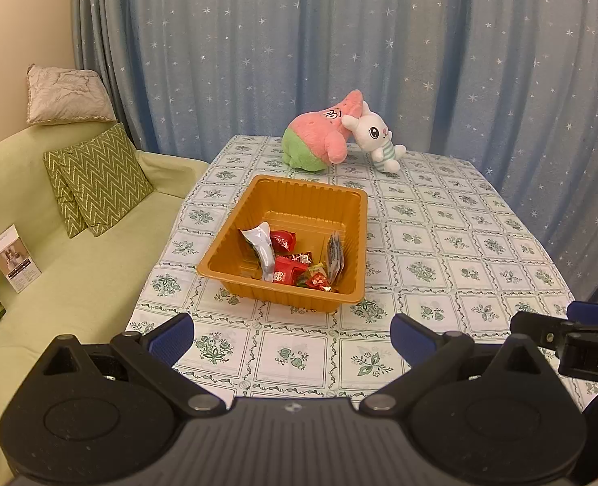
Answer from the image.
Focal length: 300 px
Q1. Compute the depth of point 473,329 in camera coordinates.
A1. 383 mm

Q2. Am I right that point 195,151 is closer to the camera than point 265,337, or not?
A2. no

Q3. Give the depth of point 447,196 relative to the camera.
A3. 674 mm

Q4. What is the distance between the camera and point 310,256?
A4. 478 mm

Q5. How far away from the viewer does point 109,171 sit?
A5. 1025 mm

